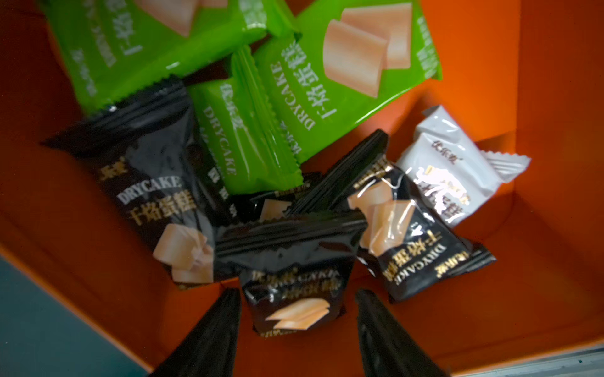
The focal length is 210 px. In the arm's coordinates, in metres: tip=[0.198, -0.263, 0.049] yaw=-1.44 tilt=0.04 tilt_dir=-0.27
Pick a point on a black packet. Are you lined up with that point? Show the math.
Black packet: pixel (294, 277)
Going straight down, the gripper lands at: (299, 302)
Offset right in the image ≈ -0.002 m
Offset up in the image ≈ 0.016 m
Image right, in the arm's axes = (cos(yaw), sin(yaw)) = (cos(-1.44), sin(-1.44)) = (0.130, -0.991)
Image up, in the arm's axes = (-sin(yaw), cos(yaw)) = (0.991, 0.130)
Move = offset right × image right + offset up × image up = -0.002 × (0.130, -0.991) + 0.016 × (0.991, 0.130) = (0.016, 0.004) m
Goal = tip + move = (0.198, -0.263) + (0.016, 0.004) = (0.214, -0.259) m
Distance to move = √(0.016² + 0.004²) = 0.016 m
Lined up (within 0.02 m)? 0.016 < 0.02, so yes
